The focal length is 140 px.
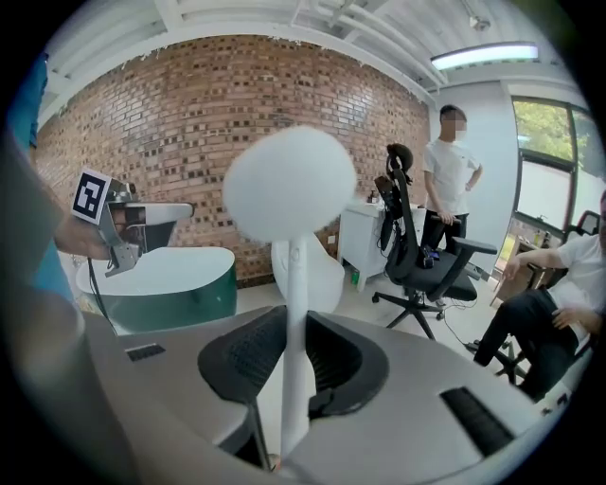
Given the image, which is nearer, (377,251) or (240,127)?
(240,127)

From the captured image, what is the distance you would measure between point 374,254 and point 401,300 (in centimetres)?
45.7

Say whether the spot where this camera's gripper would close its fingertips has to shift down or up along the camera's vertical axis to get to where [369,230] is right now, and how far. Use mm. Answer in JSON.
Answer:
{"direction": "up", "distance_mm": 102}

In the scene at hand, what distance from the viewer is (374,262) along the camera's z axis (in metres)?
1.219

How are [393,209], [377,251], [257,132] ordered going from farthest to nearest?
1. [377,251]
2. [257,132]
3. [393,209]

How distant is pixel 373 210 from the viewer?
3.346ft

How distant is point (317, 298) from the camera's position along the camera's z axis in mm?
885

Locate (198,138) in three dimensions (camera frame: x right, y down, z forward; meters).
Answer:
(-0.779, -0.757, 0.836)

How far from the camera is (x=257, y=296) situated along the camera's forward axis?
4.214 feet

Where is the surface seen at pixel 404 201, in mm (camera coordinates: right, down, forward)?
(525, -176, 607)

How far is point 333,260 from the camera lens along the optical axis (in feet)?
3.463

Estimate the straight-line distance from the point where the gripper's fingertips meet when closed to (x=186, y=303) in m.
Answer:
0.865

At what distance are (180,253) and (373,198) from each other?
1954 mm

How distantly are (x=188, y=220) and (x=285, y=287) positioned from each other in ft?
3.197

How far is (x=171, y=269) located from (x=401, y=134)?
2.883m

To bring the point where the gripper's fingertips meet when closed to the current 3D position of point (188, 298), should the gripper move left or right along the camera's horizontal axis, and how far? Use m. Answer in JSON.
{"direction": "left", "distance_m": 0.592}

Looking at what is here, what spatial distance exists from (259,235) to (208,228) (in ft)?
4.097

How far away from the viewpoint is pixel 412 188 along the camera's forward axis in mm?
1752

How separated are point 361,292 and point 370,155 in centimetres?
145.1

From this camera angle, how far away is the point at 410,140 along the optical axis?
1.456 m

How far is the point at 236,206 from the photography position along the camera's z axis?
10.1cm

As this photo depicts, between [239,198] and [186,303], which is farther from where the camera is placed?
[186,303]

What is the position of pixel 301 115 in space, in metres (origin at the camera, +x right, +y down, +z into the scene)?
(0.020, -1.048, 1.012)

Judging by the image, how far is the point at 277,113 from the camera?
0.954 metres

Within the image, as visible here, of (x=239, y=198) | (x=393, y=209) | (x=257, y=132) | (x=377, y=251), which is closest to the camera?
(x=239, y=198)

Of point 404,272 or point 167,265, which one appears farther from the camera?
point 167,265

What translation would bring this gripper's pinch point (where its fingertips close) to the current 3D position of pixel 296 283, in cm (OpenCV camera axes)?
(0.5, -1.4, 0.9)
